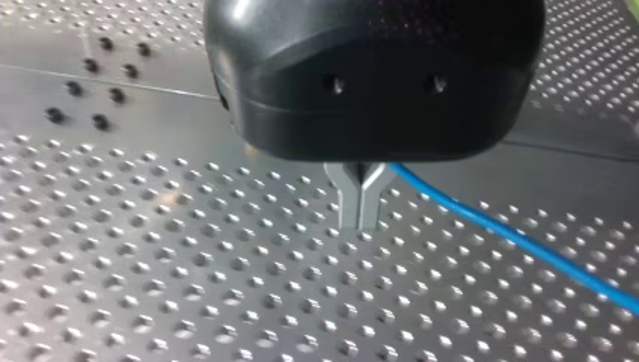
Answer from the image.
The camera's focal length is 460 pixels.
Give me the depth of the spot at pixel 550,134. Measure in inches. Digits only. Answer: 14.4
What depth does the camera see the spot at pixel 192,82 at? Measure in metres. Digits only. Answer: 0.351
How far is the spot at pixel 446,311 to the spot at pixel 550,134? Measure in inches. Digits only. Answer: 7.8
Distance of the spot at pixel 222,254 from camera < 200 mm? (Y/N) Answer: N
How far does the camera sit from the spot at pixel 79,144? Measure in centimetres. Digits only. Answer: 29.4
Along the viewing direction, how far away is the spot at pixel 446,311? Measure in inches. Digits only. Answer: 9.8
